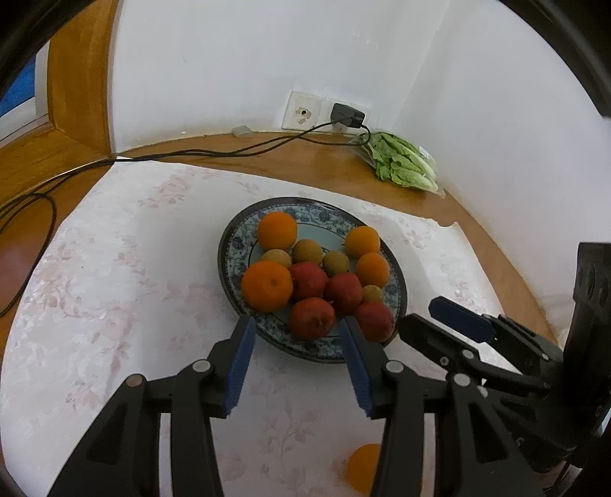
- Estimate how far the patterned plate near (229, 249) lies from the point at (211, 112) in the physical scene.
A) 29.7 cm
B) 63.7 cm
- A
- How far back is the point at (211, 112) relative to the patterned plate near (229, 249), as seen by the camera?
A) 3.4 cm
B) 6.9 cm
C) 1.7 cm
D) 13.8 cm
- D
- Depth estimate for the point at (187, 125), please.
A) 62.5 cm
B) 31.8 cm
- B
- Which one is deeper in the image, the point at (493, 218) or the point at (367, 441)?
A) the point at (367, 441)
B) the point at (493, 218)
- B
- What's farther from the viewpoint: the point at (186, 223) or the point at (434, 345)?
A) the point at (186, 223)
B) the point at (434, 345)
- A
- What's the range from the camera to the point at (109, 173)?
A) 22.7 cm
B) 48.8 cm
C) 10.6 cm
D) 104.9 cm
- A
